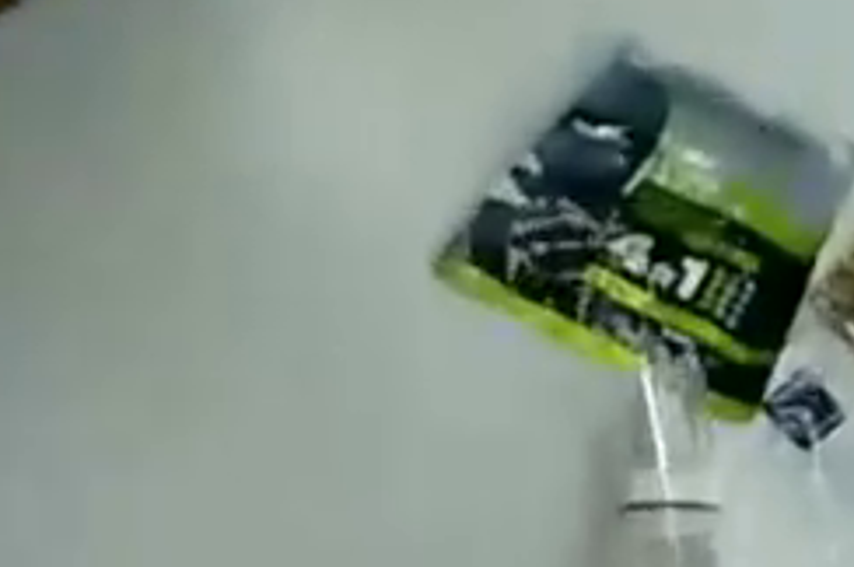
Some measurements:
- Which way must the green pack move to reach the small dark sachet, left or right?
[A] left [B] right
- [B]
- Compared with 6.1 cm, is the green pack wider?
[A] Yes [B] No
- [A]
